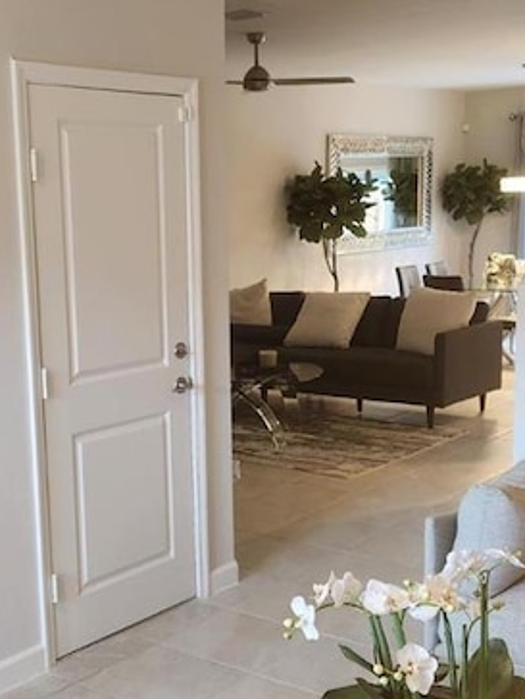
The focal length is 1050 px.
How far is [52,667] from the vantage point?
11.7 ft

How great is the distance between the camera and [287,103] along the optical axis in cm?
952

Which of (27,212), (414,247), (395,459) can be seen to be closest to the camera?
(27,212)

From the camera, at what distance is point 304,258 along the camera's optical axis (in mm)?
9952

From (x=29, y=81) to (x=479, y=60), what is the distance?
6.39 meters

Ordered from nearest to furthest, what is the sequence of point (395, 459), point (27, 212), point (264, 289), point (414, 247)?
point (27, 212) < point (395, 459) < point (264, 289) < point (414, 247)

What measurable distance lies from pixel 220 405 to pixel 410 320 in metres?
3.65

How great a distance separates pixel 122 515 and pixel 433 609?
6.64 feet

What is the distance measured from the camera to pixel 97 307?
12.0 feet

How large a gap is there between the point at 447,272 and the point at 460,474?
596cm

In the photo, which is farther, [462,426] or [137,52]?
[462,426]

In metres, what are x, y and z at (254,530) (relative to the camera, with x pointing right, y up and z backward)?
(-0.04, -0.89, -5.14)

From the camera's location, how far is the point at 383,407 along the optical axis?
8.28m

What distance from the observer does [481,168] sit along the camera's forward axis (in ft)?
38.2

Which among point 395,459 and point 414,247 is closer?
point 395,459

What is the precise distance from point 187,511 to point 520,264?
7416mm

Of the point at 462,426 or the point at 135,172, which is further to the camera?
the point at 462,426

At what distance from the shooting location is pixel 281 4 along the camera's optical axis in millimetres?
5801

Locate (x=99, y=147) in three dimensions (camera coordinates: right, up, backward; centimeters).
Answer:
(-57, 70, -362)

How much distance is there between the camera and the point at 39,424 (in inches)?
137

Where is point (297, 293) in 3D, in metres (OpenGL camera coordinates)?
(0.27, 0.45, -8.61)

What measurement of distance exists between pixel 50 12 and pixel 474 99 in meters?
9.32

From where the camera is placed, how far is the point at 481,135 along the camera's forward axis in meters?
12.1
